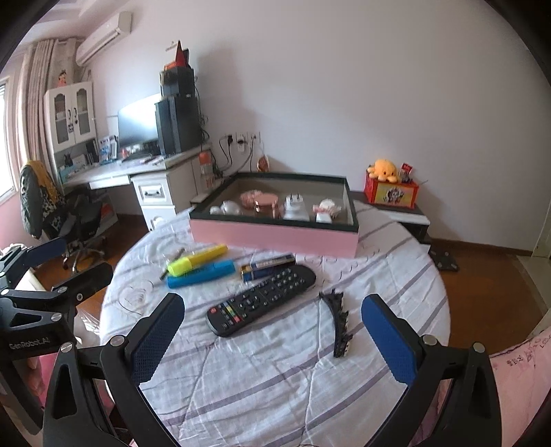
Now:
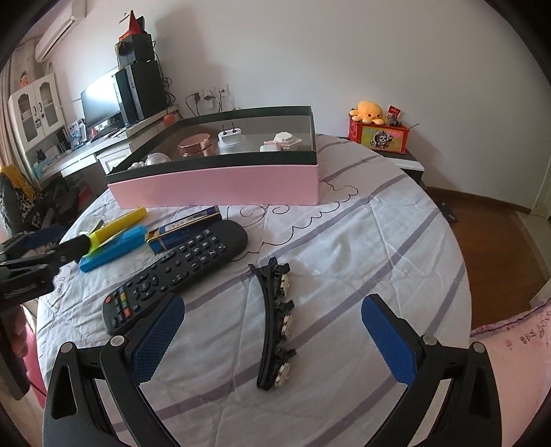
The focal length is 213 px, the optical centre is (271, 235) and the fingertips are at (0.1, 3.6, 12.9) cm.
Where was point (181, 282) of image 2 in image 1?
[277, 301]
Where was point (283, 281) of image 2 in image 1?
[342, 301]
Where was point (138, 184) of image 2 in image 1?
[218, 227]
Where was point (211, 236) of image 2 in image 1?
[293, 273]
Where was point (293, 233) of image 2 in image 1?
[341, 275]
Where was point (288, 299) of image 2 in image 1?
[345, 311]
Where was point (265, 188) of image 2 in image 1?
[321, 245]
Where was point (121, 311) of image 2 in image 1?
[230, 318]
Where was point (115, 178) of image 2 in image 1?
[194, 217]
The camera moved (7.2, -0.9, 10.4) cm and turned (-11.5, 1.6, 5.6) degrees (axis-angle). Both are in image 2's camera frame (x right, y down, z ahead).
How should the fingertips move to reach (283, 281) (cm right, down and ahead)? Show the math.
Same point in image 1: (342, 301)
Lens distortion: too large to triangulate
Depth by eye ≈ 14.0 cm
Right of the camera = (x - centre x) · depth / focal length = (283 - 271) · 14.0 / 213 = 0.8 cm
Down from the camera = (y - centre y) · depth / focal length = (281 - 235) · 14.0 / 213 = 3.0 cm
From the fingertips = (right, down, depth) - fingertips = (0.8, 3.0, 14.0) - (0.1, 3.6, 12.9) = (0.7, -0.6, 1.1) cm
Between the fingers? maybe
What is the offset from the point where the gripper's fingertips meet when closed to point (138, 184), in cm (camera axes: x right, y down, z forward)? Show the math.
Same point in image 1: (218, 227)
Lens distortion: too large to triangulate
Depth by eye ≈ 22.1 cm
Right of the camera ≈ -16.5 cm
Down from the camera ≈ -6.3 cm
From the fingertips = (right, down, depth) - fingertips = (-16.5, -6.3, 22.1) - (0.1, 3.6, 12.9) = (-16.6, -9.9, 9.2) cm
Between the fingers? no
